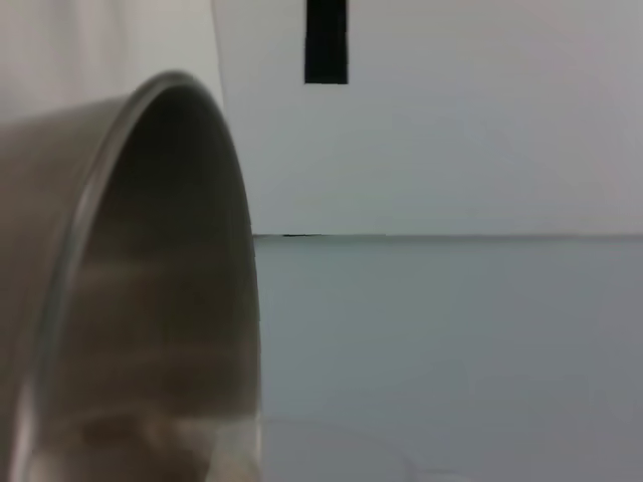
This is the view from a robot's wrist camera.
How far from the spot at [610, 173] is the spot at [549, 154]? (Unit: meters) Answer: 0.08 meters
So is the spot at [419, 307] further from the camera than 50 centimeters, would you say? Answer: yes
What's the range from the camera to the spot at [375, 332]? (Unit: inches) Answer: 26 inches
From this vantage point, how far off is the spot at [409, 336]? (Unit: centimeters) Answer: 66 centimeters
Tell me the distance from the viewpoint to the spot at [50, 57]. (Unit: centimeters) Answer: 29 centimeters
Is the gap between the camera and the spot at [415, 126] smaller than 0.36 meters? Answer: no
